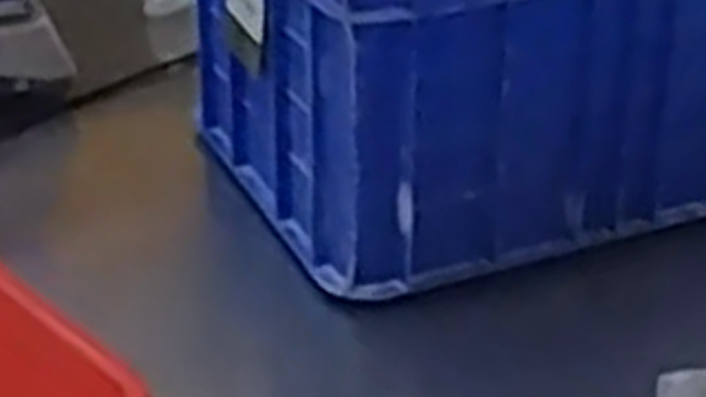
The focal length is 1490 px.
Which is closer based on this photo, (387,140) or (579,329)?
(387,140)

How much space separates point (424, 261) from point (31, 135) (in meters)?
0.45

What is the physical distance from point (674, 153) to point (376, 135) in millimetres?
266

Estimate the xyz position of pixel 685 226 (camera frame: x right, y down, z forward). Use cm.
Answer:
(28.0, 2.3, 123.7)

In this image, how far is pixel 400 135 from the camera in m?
1.05

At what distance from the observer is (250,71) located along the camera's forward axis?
1.18m

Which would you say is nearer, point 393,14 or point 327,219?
point 393,14

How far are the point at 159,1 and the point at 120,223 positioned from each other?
27.2cm

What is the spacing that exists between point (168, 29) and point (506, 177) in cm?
63.8

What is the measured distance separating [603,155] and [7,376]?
47.3 cm

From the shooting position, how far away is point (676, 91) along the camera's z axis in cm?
113.7

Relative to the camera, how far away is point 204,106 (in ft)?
4.27

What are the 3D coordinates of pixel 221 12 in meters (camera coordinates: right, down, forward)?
(-0.105, -0.150, 1.210)

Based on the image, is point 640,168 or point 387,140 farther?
point 640,168

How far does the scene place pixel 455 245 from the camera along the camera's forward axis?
3.658 feet

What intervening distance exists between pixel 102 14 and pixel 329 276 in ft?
2.26

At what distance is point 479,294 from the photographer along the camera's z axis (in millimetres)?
1169

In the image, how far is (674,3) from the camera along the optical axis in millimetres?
1095

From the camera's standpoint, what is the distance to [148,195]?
1.47 metres

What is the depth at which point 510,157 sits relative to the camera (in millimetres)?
1100

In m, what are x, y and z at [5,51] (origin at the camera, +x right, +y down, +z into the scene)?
(-0.303, -0.129, 1.334)
